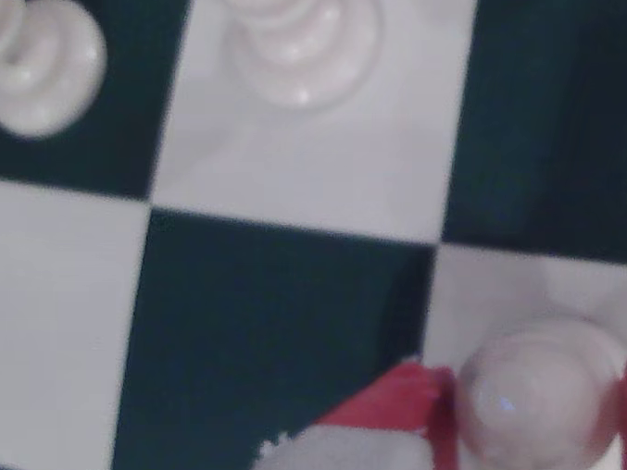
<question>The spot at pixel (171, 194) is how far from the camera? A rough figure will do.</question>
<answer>That's 6 inches.</answer>
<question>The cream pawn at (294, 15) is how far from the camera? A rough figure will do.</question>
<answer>That's 5 inches.</answer>
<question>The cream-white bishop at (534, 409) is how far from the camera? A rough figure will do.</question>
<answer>That's 4 inches.</answer>
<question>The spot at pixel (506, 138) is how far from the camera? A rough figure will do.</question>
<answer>That's 5 inches.</answer>
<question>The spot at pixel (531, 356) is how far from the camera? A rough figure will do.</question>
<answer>That's 4 inches.</answer>
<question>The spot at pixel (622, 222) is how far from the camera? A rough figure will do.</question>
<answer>That's 5 inches.</answer>
